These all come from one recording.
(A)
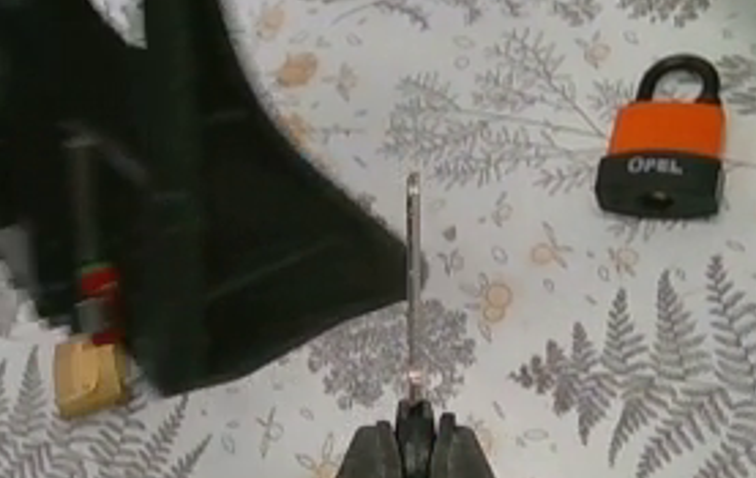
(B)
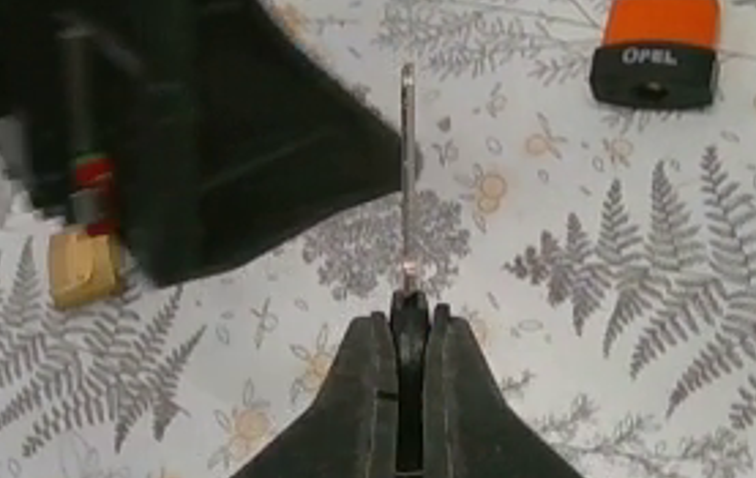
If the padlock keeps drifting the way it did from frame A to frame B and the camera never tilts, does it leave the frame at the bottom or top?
top
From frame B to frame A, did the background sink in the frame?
yes
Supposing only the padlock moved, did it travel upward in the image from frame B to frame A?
no
